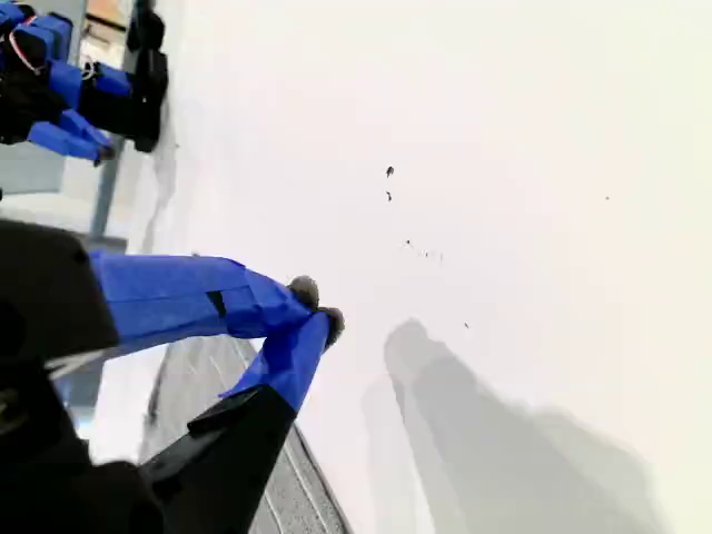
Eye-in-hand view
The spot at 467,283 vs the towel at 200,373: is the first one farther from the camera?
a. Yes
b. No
b.
